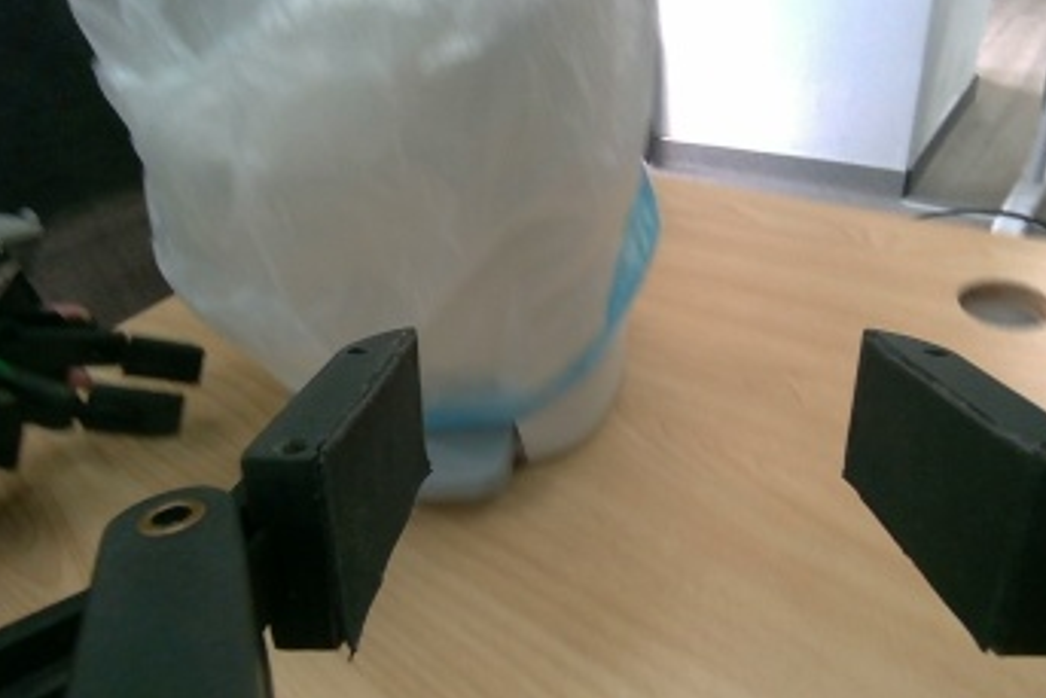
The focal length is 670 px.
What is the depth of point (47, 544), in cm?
34.1
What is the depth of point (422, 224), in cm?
21.0
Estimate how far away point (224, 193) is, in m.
0.200
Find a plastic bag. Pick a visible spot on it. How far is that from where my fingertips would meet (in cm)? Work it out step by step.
Where the fingertips would meet: pixel (630, 373), depth ≈ 11.2 cm
Plastic bag: pixel (388, 117), depth ≈ 18.7 cm
Ahead = object depth - fingertip depth = 18.7 - 11.2 = 7.5 cm
Right of the fingertips ≈ -6.2 cm
Down from the fingertips ≈ -6.8 cm
Distance = √(ahead² + right² + down²) = √(7.5² + (-6.2)² + (-6.8)²) = 11.9 cm
